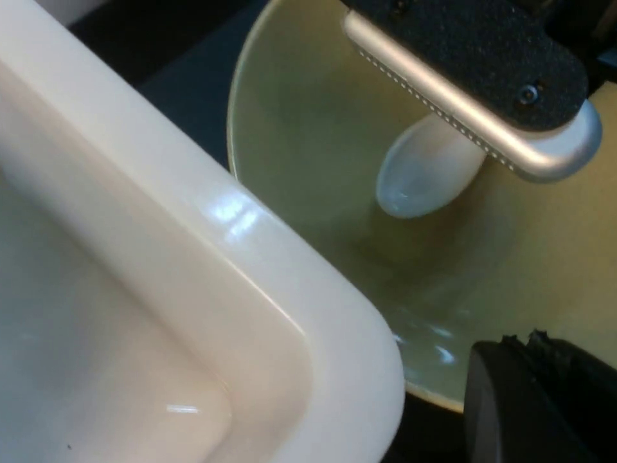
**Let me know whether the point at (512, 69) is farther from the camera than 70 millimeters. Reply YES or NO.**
YES.

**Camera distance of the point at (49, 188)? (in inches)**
Around 9.8 inches.

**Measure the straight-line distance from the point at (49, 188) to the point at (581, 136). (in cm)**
Around 20.5 centimeters.

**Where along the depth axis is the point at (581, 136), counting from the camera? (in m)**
Around 0.149 meters.

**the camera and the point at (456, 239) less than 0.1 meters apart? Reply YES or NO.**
NO.

